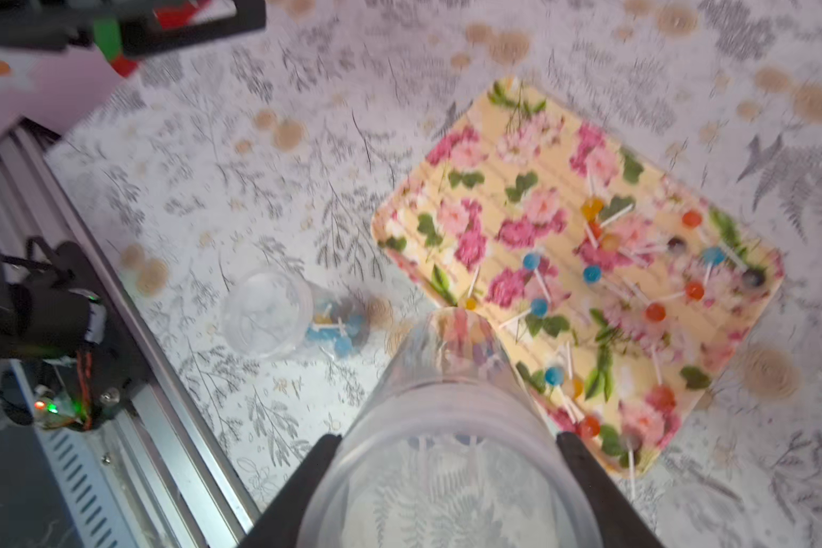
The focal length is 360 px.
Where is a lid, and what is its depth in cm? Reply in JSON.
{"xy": [268, 303], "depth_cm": 22.9}
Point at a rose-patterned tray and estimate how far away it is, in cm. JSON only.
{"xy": [496, 201], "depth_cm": 34.7}
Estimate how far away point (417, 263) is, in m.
0.344
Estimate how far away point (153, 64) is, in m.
0.477
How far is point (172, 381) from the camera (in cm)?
35.1
